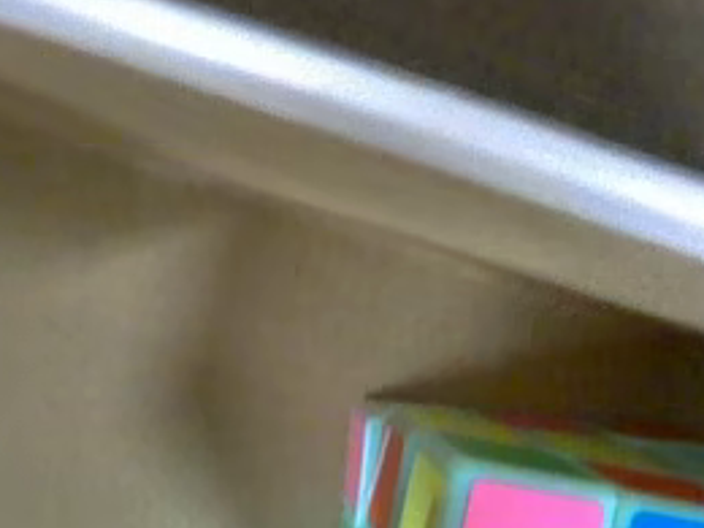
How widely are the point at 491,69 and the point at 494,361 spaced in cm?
5.1

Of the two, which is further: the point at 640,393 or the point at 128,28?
the point at 640,393

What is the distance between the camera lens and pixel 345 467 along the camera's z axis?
15.6 centimetres

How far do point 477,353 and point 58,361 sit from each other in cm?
7.4

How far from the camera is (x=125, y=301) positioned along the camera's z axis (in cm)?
15.1

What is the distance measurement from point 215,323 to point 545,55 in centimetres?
7.4

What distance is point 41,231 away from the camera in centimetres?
14.8

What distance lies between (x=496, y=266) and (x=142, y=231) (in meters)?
0.062

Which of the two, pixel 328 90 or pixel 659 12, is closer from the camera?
pixel 328 90

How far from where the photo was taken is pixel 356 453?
153 millimetres

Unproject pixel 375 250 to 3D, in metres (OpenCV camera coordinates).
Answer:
(0.003, -0.002, 0.156)

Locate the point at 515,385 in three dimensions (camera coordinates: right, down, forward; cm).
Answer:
(2.8, 2.1, 16.0)

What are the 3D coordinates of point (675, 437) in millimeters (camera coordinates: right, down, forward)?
(55, 30, 163)

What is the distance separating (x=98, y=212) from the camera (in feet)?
0.491

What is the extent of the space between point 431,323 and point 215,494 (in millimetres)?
49

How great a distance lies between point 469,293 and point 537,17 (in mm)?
49

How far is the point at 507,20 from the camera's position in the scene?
0.523 feet

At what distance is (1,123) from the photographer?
0.482 ft

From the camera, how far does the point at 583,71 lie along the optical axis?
0.161 m

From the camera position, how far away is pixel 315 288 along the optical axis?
6.10 inches
